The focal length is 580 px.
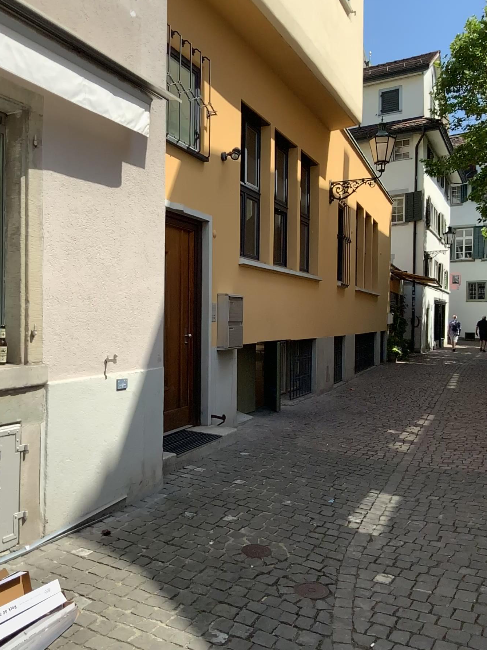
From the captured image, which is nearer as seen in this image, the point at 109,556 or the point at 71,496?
the point at 109,556

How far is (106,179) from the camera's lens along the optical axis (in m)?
4.07

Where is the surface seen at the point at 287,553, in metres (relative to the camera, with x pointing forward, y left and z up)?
(3.63, -0.27, -1.42)

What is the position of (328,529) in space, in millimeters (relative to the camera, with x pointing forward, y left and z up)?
(4070, -589, -1422)

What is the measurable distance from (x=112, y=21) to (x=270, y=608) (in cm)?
389

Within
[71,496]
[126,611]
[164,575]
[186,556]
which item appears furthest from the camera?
[71,496]

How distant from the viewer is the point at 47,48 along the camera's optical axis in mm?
3297

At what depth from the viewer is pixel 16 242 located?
11.6 ft

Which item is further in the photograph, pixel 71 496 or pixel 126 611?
pixel 71 496

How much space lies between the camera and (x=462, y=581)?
3301 mm

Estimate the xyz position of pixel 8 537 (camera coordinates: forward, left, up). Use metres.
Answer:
(3.38, 1.36, -1.23)

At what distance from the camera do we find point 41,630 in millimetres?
2442

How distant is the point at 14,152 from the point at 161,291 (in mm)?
1595

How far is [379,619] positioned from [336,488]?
206 cm

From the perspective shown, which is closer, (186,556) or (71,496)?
(186,556)

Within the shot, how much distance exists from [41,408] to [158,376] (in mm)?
1212

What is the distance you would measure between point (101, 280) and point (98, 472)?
1.33 metres

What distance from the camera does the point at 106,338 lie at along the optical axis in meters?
4.13

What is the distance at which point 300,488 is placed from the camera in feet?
16.1

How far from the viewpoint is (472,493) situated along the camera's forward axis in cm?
482

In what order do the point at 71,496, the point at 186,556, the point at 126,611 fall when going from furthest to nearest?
the point at 71,496 → the point at 186,556 → the point at 126,611

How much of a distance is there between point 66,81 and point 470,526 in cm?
394

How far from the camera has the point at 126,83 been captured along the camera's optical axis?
4.06m
